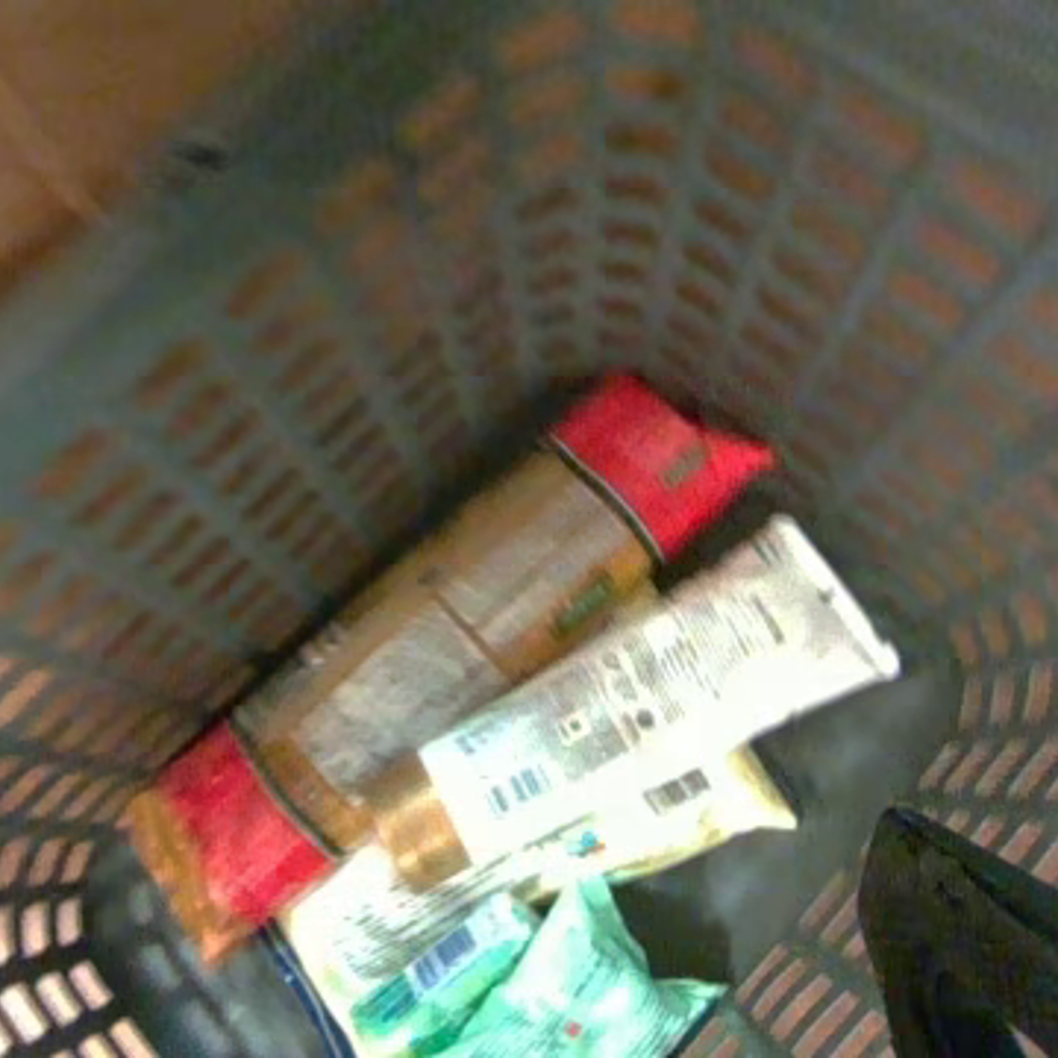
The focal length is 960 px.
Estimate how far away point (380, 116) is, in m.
0.26
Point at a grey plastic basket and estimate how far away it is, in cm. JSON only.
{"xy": [950, 233], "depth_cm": 25.4}
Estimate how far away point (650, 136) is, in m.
0.30
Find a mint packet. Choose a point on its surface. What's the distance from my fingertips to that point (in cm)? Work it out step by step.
Where the fingertips would meet: at (412, 867), depth ~ 9.5 cm
Mint packet: at (412, 1012), depth ~ 37.8 cm
Forward = object depth - fingertip depth = 37.8 - 9.5 = 28.3 cm
Right of the fingertips ~ -0.3 cm
Down from the fingertips ~ 15.8 cm
Total distance = sqrt(forward**2 + right**2 + down**2) = sqrt(28.3**2 + (-0.3)**2 + 15.8**2) = 32.4 cm
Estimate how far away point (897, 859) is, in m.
0.09
